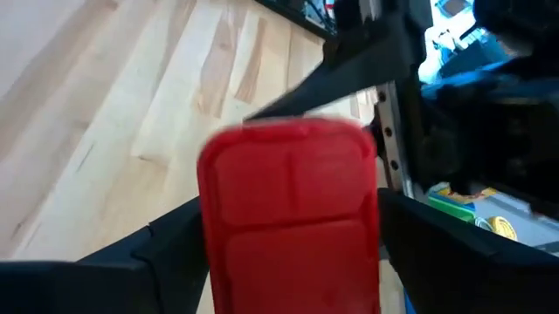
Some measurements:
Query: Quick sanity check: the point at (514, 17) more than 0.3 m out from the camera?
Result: No.
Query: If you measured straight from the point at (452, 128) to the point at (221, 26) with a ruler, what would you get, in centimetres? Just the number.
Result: 44
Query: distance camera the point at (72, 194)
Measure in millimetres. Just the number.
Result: 262
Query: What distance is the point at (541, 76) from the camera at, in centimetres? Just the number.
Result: 17
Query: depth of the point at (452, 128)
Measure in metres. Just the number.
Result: 0.14
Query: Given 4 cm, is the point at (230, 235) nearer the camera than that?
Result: No.
